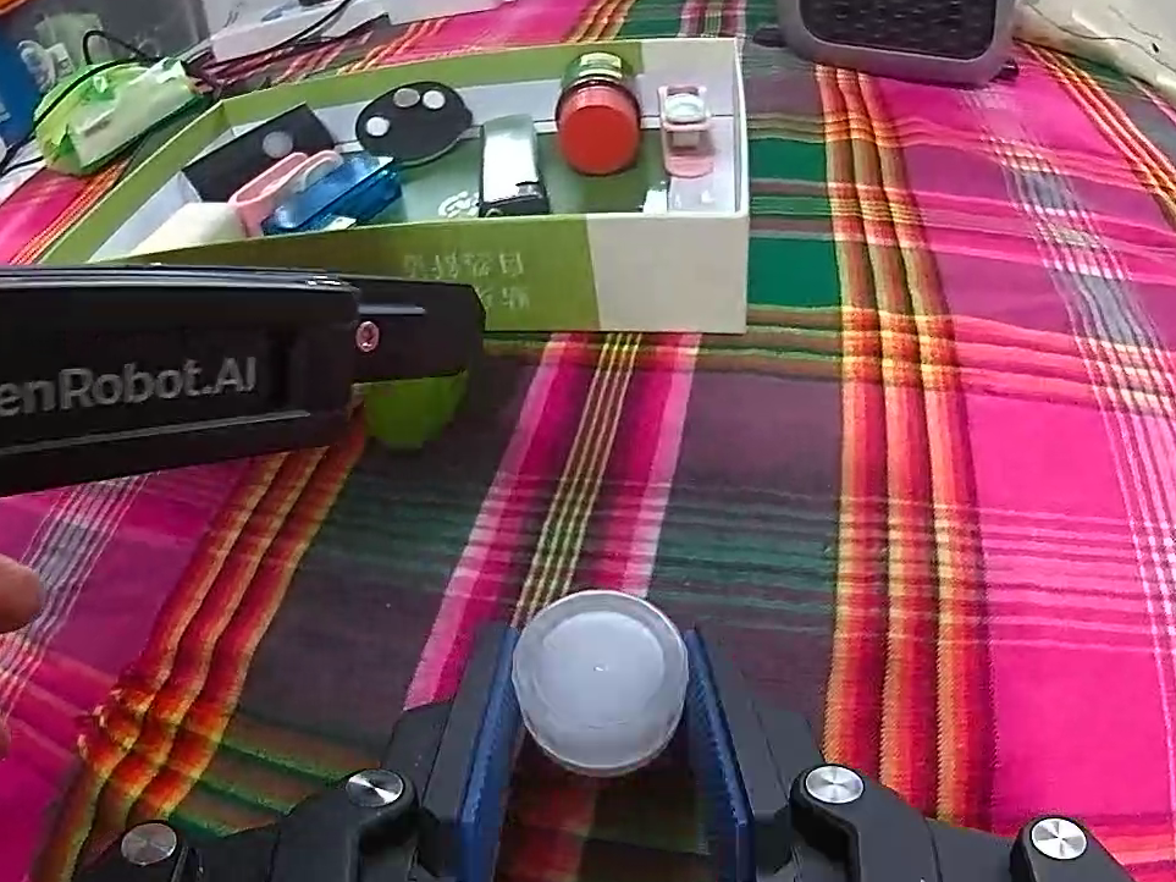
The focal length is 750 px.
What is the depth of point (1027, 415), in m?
0.158
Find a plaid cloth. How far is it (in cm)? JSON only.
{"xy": [1042, 486], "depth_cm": 14.4}
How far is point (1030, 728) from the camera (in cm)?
11.0
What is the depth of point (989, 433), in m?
0.156
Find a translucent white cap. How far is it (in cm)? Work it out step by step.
Position in the image: (601, 662)
Opposite edges: (600, 591), (600, 776)
Apparent size = 776 - 591 = 185 px
Real size ≈ 2.9 cm
Depth = focal length × real size / apparent size = 750 × 2.9 / 185 = 11.8 cm
